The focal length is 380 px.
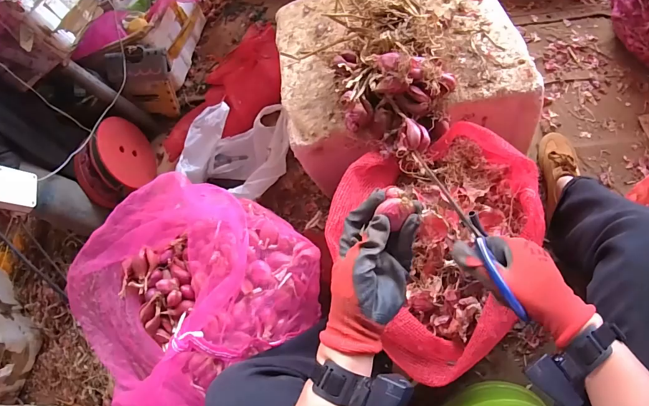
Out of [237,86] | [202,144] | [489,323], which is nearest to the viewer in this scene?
[489,323]

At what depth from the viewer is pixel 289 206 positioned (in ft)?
3.132

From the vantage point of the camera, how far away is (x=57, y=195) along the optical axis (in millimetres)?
894

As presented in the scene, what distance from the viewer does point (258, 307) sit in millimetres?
540

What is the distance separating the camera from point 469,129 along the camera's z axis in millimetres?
552

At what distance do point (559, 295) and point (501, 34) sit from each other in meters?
0.502

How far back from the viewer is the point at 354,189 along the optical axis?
55.1 cm

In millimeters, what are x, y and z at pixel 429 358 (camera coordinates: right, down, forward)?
(148, 220, 498)

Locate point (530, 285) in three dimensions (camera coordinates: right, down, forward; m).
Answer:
(0.194, 0.075, 0.318)

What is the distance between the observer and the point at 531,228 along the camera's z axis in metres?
0.467

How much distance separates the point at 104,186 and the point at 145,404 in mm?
766

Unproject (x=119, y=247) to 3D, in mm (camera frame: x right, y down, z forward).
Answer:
(-328, 61, 543)

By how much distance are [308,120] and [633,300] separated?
55.4 centimetres

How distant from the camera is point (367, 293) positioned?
0.354 meters

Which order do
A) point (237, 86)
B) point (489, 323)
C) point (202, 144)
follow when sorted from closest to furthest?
point (489, 323) < point (202, 144) < point (237, 86)

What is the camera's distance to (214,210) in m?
0.568

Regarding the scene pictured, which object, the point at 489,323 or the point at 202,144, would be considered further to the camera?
the point at 202,144

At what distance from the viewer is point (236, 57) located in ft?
3.956

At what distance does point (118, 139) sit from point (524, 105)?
107.6cm

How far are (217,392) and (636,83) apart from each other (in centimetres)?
127.6

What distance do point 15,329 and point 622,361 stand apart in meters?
1.714

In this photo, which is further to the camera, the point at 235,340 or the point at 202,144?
the point at 202,144
